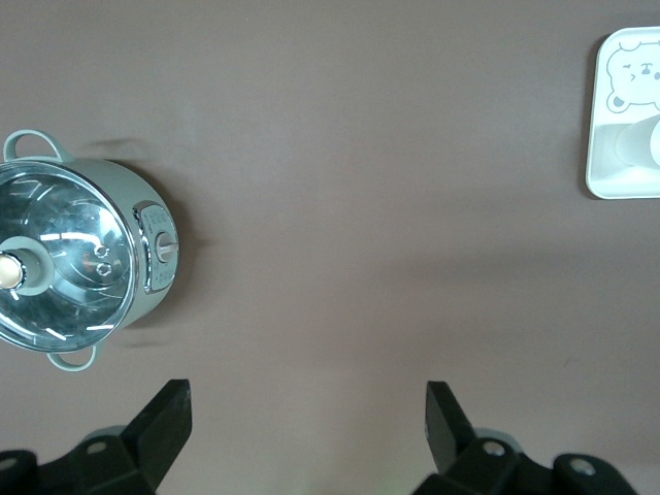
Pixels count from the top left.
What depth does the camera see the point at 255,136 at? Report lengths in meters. 0.574 meters
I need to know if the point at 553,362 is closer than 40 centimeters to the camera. no
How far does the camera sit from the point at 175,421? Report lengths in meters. 0.139 meters
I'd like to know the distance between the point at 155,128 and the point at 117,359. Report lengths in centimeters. 37.9 centimeters
